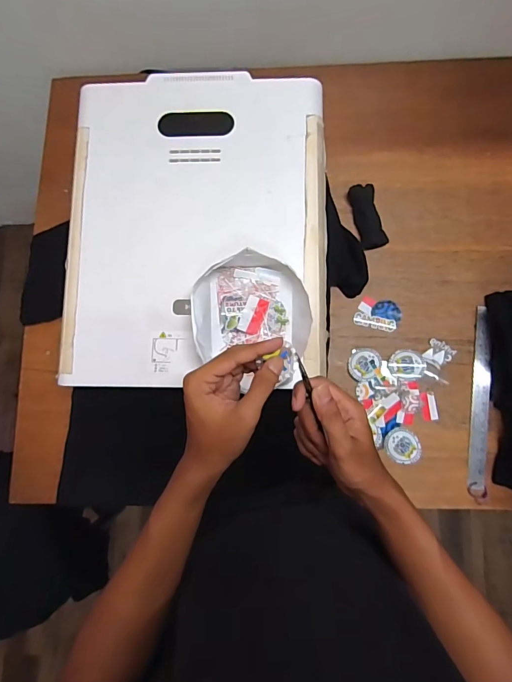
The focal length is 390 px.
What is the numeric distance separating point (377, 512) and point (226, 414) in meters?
0.18

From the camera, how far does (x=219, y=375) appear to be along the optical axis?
0.36 m

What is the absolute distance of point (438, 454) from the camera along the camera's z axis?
27.52 inches

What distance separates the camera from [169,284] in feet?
1.95

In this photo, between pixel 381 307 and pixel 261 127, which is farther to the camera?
pixel 381 307

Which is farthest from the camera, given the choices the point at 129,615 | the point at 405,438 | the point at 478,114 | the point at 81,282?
the point at 478,114

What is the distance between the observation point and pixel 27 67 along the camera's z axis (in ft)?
5.29

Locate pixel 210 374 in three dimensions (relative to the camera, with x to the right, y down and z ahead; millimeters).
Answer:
(-42, 31, 360)

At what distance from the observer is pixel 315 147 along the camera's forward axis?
0.61 meters

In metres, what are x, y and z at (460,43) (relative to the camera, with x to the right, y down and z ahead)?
(0.441, -0.644, 0.841)

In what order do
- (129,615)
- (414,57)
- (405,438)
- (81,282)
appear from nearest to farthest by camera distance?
(129,615), (81,282), (405,438), (414,57)

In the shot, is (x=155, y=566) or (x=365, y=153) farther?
(x=365, y=153)

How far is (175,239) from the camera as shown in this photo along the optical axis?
1.991 ft

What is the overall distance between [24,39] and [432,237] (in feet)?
6.16

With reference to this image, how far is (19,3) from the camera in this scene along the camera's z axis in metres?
1.52

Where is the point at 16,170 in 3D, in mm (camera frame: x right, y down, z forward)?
(-1078, -765, 1708)

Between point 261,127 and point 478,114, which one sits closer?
point 261,127

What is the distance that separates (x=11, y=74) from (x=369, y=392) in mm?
1936

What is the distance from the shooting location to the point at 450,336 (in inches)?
28.62

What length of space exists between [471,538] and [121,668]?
1.45 m

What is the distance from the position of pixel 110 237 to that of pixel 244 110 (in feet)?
0.97

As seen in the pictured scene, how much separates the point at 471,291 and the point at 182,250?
54.5 centimetres

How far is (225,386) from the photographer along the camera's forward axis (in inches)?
15.41
